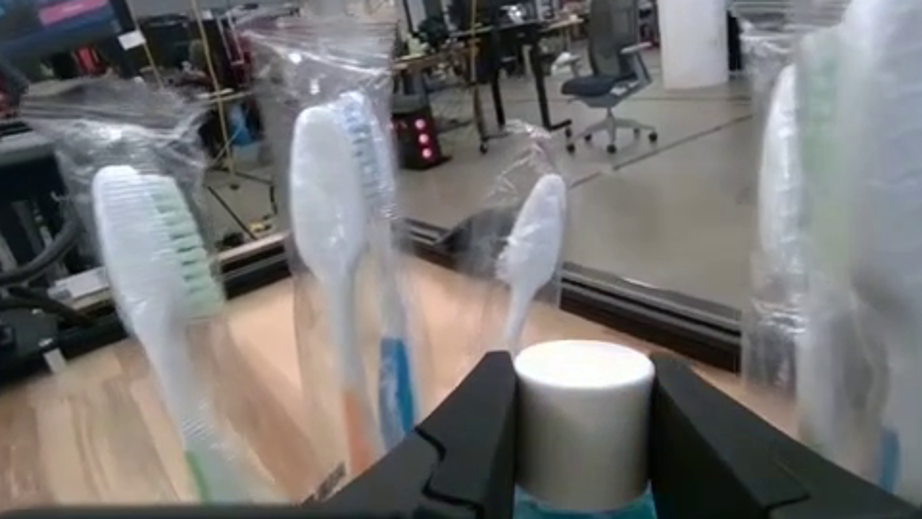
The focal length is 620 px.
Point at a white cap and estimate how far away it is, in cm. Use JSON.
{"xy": [586, 377], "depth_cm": 9.3}
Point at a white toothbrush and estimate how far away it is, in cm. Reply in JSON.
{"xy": [527, 268], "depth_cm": 16.4}
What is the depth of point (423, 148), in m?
4.97
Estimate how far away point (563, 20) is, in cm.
527.7
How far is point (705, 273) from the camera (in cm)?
256.4
